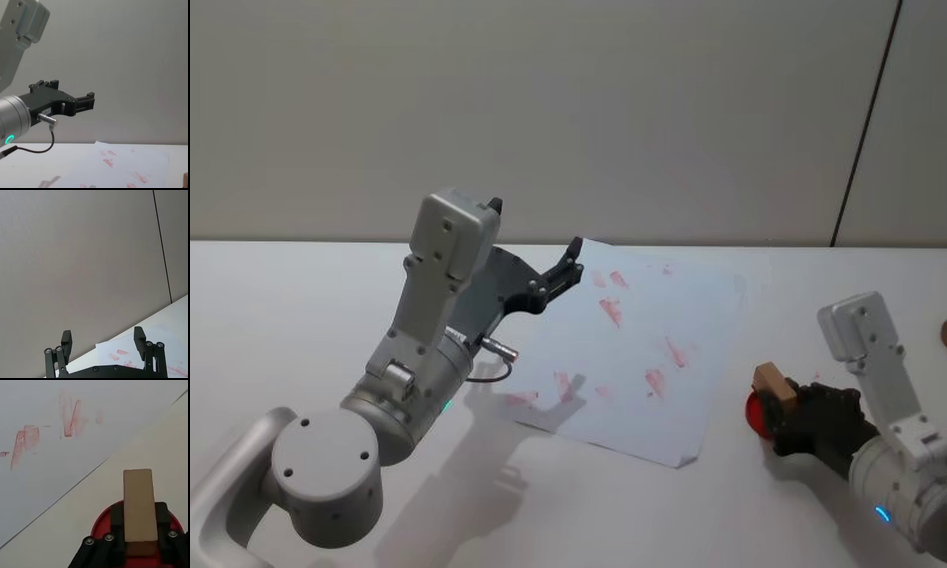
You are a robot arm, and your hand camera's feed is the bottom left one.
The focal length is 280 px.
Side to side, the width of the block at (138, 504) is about 1.7 cm.
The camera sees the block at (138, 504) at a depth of 15.9 cm.
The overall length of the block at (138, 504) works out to 4.9 cm.
